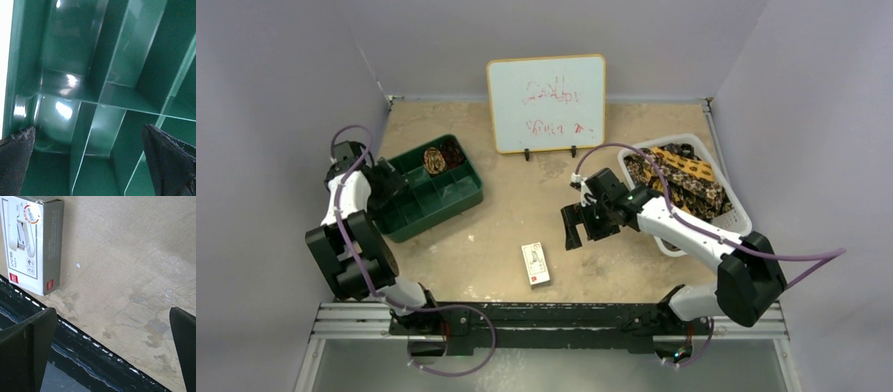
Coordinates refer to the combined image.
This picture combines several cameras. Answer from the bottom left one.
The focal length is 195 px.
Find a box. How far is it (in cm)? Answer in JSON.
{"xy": [31, 238], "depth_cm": 19.7}
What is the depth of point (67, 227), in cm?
21.6
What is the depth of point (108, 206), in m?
0.189
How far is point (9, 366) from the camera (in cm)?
8.4
